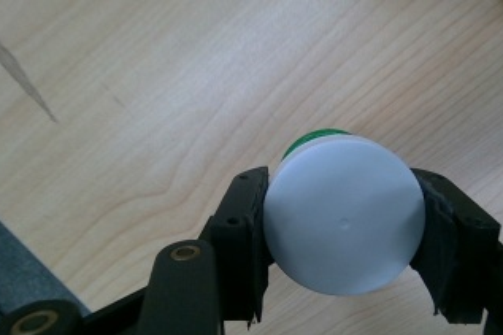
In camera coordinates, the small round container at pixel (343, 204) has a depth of 0.088 m.
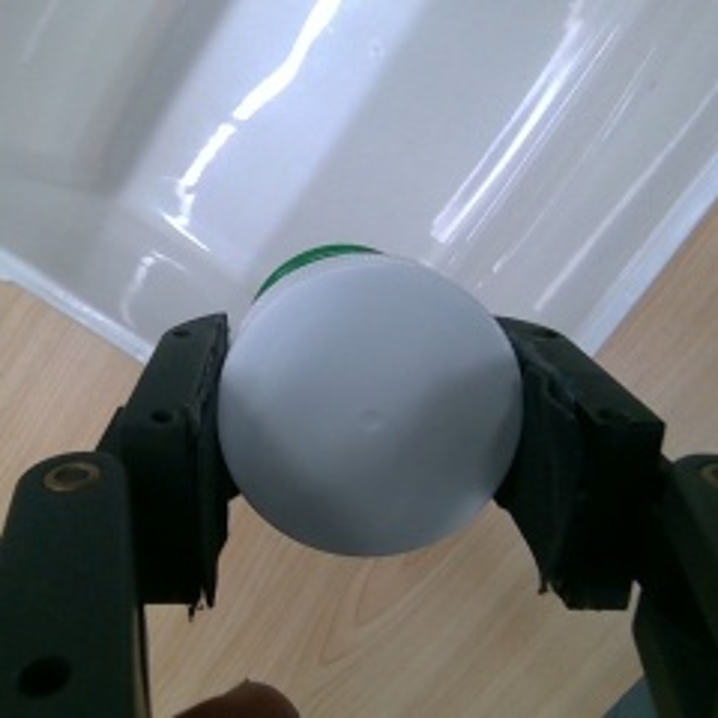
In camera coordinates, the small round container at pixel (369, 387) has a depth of 0.088 m.
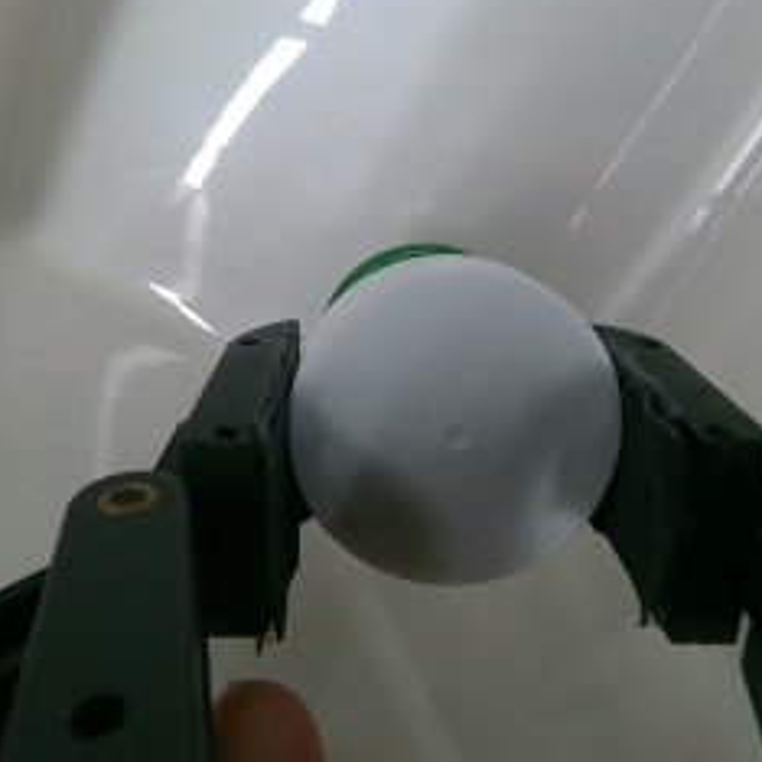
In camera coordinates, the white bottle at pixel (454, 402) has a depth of 0.087 m.
